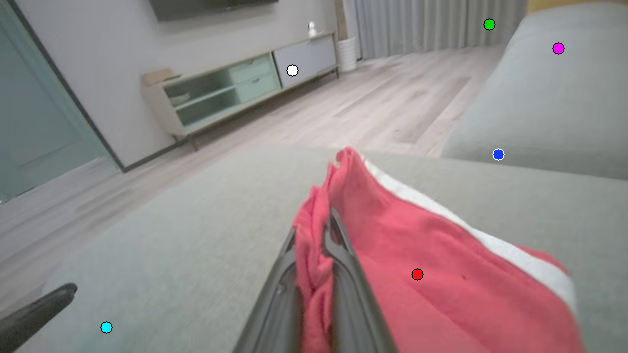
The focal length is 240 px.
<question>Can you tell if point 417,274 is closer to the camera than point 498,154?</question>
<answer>Yes.</answer>
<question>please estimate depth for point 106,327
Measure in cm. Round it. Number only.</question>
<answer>23</answer>
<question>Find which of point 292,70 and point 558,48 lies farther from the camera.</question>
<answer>point 292,70</answer>
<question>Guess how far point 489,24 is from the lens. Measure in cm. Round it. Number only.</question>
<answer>256</answer>
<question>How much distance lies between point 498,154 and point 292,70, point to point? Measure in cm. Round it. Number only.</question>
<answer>228</answer>
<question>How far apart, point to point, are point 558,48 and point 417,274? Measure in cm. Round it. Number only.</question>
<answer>97</answer>
